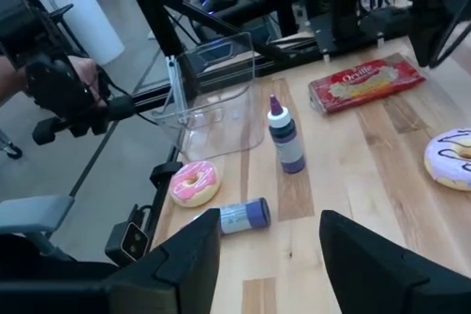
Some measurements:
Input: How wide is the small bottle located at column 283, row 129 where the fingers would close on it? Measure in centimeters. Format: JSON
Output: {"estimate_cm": 3.3}
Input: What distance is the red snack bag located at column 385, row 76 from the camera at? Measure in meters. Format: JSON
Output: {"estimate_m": 0.508}
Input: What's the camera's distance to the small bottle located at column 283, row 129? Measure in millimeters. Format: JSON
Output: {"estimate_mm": 390}
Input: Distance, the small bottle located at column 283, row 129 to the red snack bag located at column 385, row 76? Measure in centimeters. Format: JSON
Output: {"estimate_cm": 24.7}
